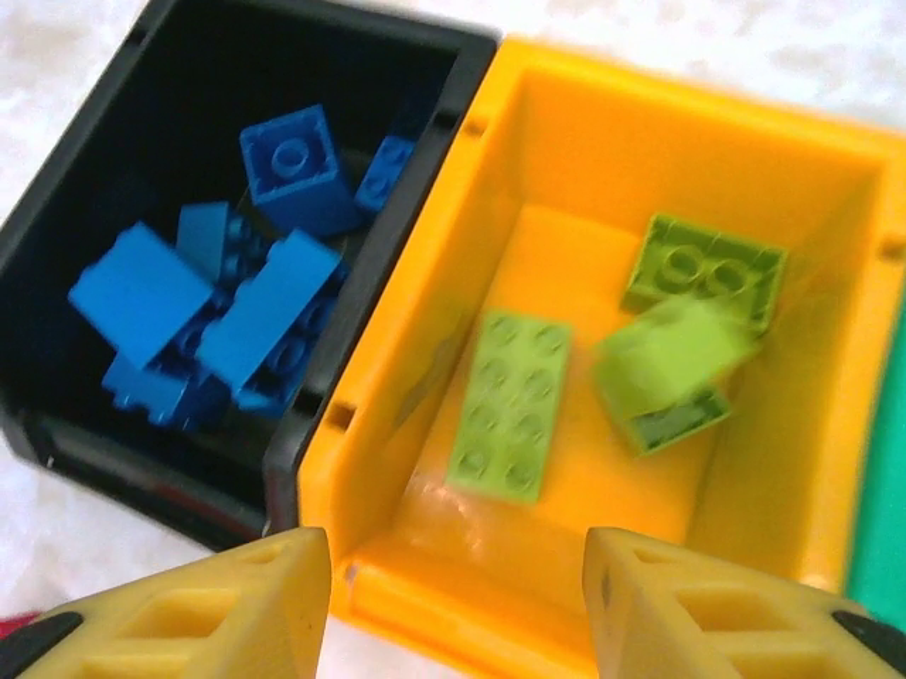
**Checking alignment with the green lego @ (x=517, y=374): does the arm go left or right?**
right

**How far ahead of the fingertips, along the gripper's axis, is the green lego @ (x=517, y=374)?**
99 mm

